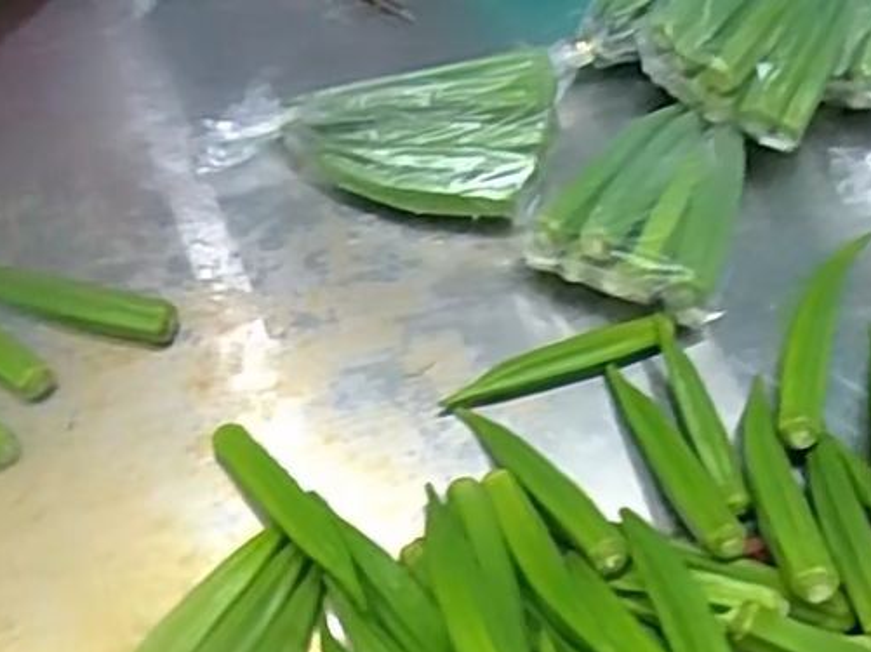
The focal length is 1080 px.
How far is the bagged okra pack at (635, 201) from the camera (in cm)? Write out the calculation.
Endpoints: (682, 105), (610, 296)
Actual span ≈ 11.9 cm
Span in the image = √((682 - 610)² + (296 - 105)²) = 204 px
Distance = focal length × actual span / span in the image = 1080 × 11.9 / 204 = 63.0 cm
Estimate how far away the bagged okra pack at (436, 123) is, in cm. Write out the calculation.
Endpoints: (283, 139), (557, 84)
Actual span ≈ 17.1 cm
Span in the image = √((557 - 283)² + (139 - 84)²) = 279 px
Distance = focal length × actual span / span in the image = 1080 × 17.1 / 279 = 66.2 cm
